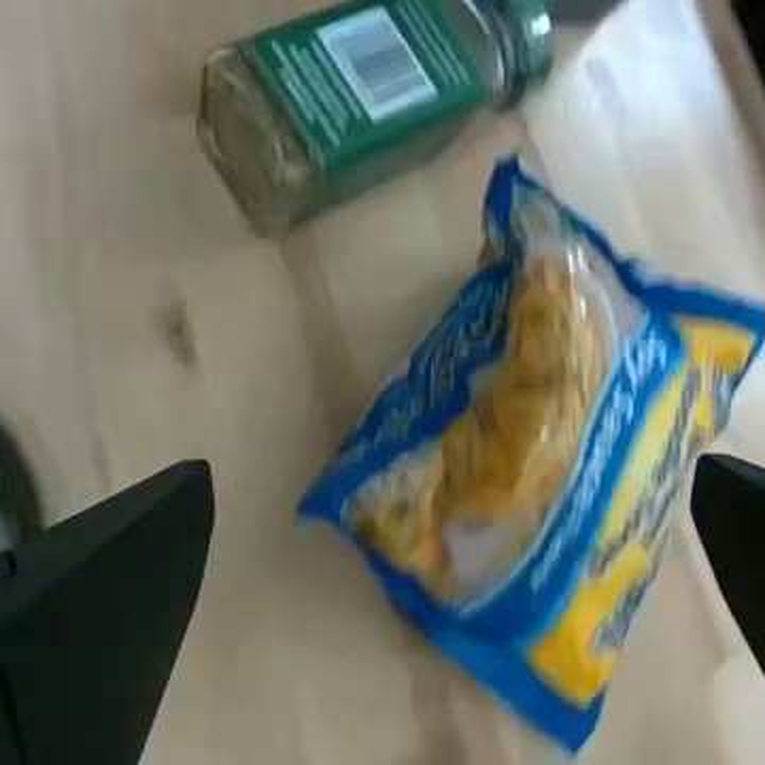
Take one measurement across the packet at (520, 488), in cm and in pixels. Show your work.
Actual span ≈ 12.5 cm
Edges: (432, 640), (648, 271)
Apparent span = √((648 − 432)² + (640 − 271)²) = 428 px
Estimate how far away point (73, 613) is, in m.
0.07
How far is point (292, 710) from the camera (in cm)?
18.6
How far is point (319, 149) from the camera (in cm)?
17.9
